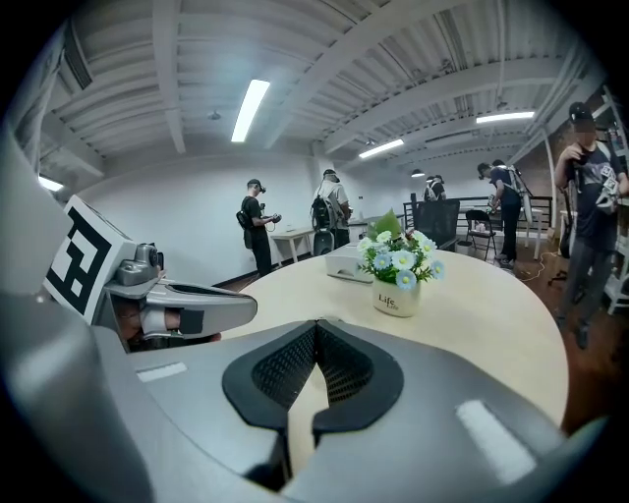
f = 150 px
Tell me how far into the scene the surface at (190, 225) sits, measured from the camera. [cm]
214.2 cm
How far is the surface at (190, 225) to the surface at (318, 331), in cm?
309.2 cm
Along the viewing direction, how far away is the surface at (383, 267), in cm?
26.9 cm
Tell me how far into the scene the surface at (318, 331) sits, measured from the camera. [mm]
101 mm
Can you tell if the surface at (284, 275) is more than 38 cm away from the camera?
Yes
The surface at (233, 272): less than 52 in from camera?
No
